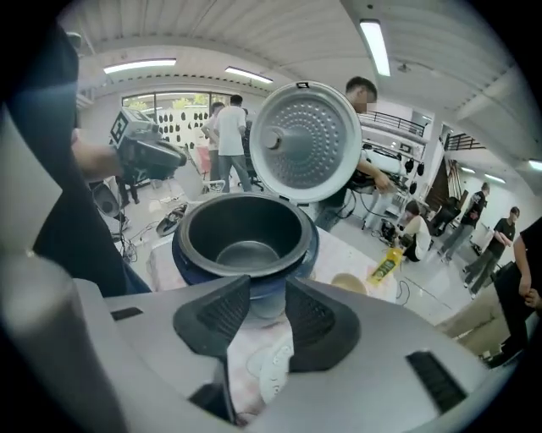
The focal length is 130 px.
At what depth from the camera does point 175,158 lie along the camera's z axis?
196mm

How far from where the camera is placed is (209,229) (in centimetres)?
29.1

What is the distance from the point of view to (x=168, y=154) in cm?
18.6

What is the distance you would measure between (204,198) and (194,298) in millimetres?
1593

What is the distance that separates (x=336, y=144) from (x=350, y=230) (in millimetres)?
2046

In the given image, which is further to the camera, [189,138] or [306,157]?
[189,138]

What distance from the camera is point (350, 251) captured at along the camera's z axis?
1.517ft

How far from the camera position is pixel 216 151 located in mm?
2050

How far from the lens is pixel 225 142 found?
5.919ft

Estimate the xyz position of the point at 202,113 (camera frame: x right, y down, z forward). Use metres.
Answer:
(-2.035, -3.030, 3.014)

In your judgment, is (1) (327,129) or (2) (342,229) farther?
(2) (342,229)

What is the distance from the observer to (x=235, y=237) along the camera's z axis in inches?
13.83

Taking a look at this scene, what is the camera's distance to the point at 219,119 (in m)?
1.619

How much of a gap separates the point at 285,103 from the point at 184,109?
4.410 m

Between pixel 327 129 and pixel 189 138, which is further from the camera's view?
pixel 189 138

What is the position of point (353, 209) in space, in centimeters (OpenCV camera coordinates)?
(134.0, -6.9, 184.1)

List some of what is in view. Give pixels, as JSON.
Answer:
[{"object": "white steamer tray", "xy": [273, 367]}]

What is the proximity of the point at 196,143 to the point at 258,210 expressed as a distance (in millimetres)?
4309
